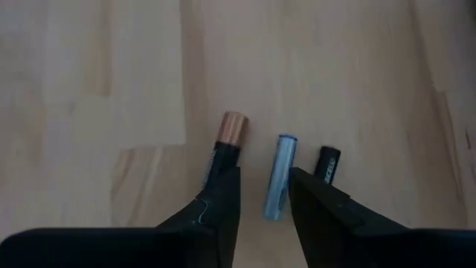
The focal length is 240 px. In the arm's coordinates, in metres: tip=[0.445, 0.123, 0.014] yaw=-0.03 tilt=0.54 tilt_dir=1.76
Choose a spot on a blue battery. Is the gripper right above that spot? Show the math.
Blue battery: pixel (278, 186)
Spot straight below the gripper: (265, 176)
Gap right in the image: about 0.007 m
Gap up in the image: about -0.006 m
Image right, in the arm's axes = (cos(yaw), sin(yaw)) = (cos(-0.03), sin(-0.03)) = (1.000, -0.030)
Image up, in the arm's axes = (-sin(yaw), cos(yaw)) = (0.030, 1.000)
Move = gap right * image right + gap up * image up = 0.007 * (1.000, -0.030) + (-0.006) * (0.030, 1.000) = (0.007, -0.006) m
Goal = tip + move = (0.445, 0.123) + (0.007, -0.006) = (0.452, 0.117) m
Length of the move = sqrt(0.007^2 + (-0.006)^2) = 0.009 m
Lined up (within 0.02 m)? 0.009 < 0.02, so yes
